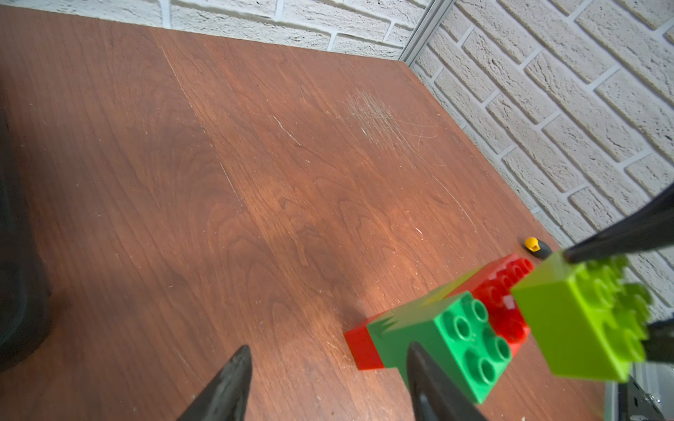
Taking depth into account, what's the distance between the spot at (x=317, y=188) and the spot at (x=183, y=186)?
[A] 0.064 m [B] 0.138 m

B

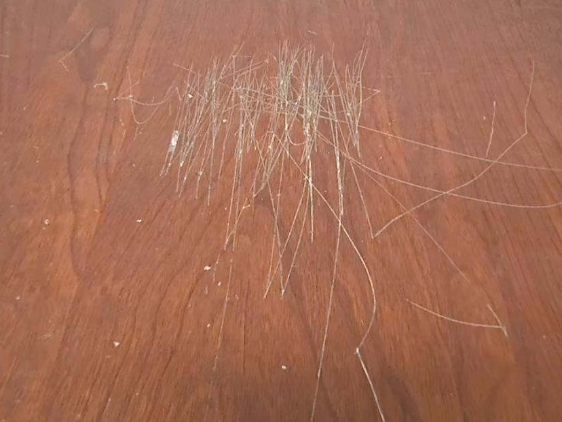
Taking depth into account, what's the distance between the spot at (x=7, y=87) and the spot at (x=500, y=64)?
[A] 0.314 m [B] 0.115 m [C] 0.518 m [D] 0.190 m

A

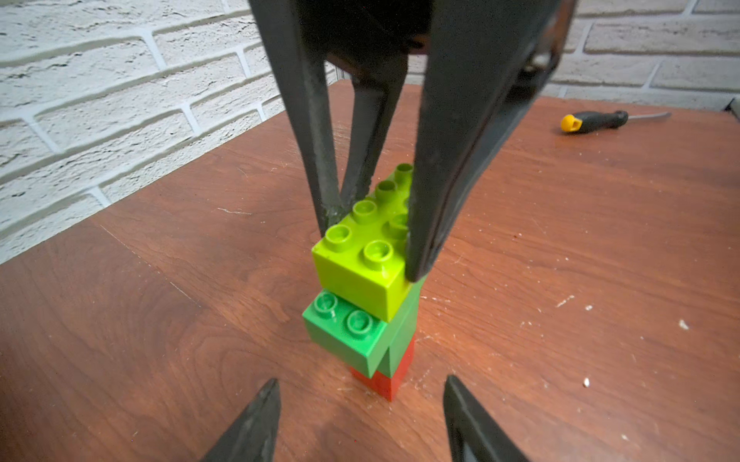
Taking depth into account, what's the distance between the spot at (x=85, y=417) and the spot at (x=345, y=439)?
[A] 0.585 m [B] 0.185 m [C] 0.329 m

B

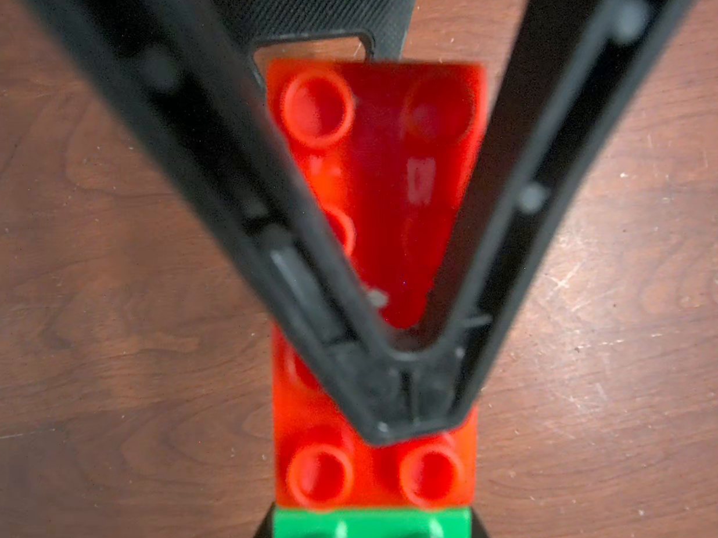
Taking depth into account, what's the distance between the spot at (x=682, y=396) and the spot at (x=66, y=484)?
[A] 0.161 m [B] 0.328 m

B

